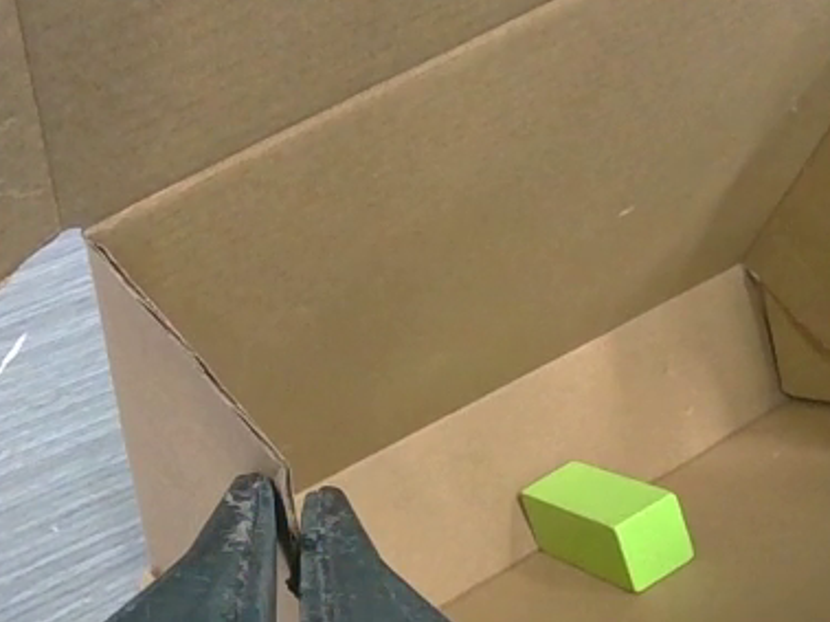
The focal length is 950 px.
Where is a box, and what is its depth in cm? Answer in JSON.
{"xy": [523, 146], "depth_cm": 20.8}
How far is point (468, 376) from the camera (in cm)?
30.1
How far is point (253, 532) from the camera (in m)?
0.120
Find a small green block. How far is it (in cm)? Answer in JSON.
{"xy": [607, 521], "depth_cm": 29.0}
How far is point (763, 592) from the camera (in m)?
0.268
